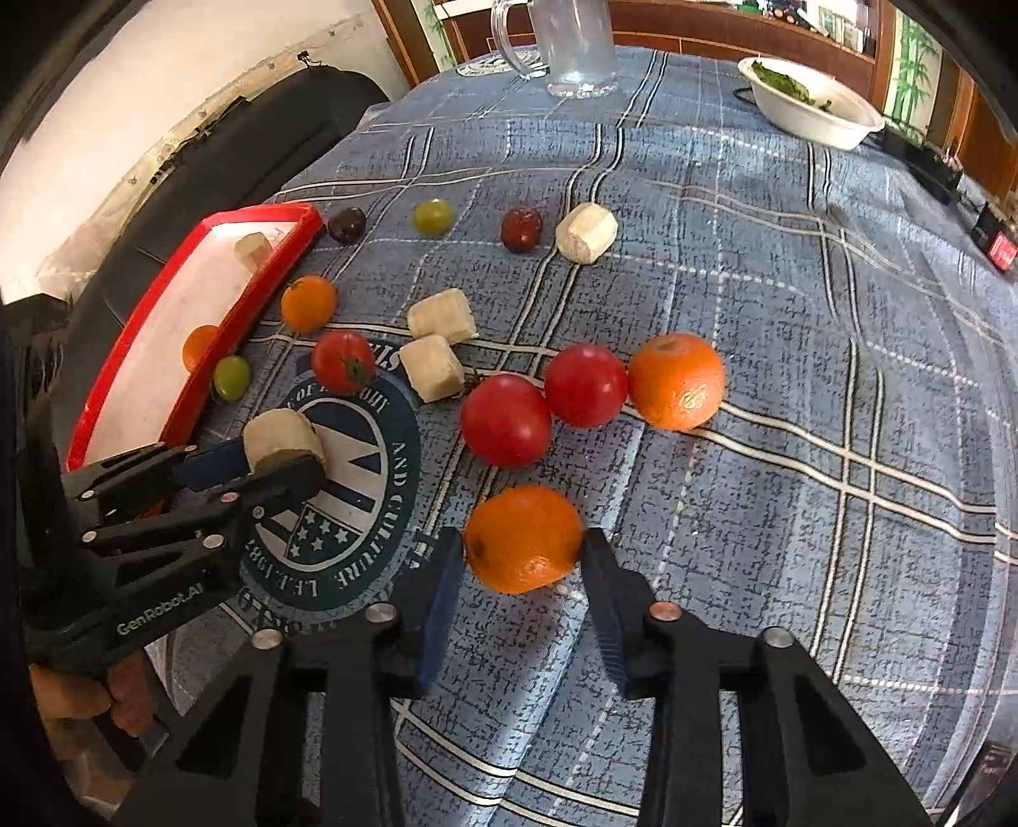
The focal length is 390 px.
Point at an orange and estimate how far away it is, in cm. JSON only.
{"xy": [525, 535], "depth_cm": 10.6}
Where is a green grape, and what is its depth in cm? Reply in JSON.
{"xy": [432, 216], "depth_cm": 20.3}
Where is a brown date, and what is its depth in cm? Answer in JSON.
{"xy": [521, 225], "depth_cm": 18.3}
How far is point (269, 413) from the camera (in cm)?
15.3
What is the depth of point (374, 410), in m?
0.173
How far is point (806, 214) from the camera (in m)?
0.166
